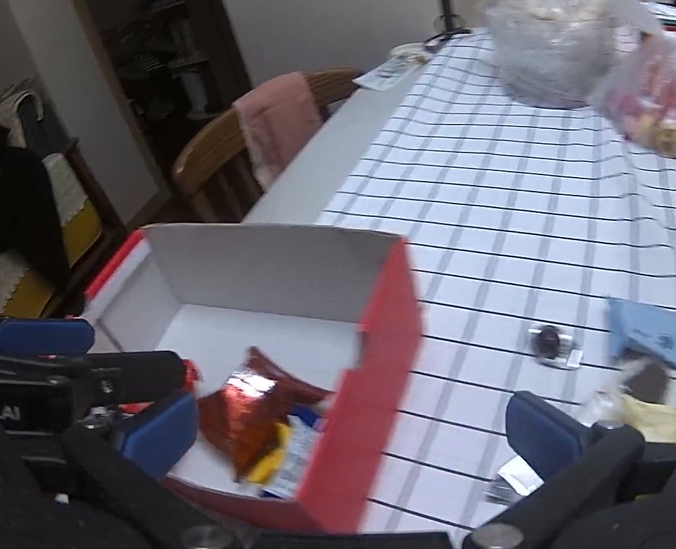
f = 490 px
**Question:** What distance separates the red-and-white cardboard box seen at [383, 333] from the light blue packet seen at [653, 333]?
**Answer:** Approximately 8.6 inches.

**Question:** What distance separates the point at [42, 61] from the small dark wrapped candy seen at [552, 343]?
**Answer:** Approximately 81.7 inches.

**Question:** What distance separates the shiny brown snack bag seen at [249, 419] from the point at [491, 122]?
**Answer:** Approximately 21.2 inches.

**Question:** What distance separates the point at [311, 40] from the point at [548, 22]?
**Answer:** Approximately 28.8 inches.

**Question:** What distance separates the point at [96, 284] from the point at [552, 331]?
**Answer:** Approximately 15.9 inches.

**Question:** The point at [96, 284] closer than the red-and-white cardboard box seen at [383, 333]? (Y/N)
**Answer:** N.

**Question:** What's the camera's distance to the light blue packet seen at [653, 333]?
**Answer:** Approximately 13.2 inches.

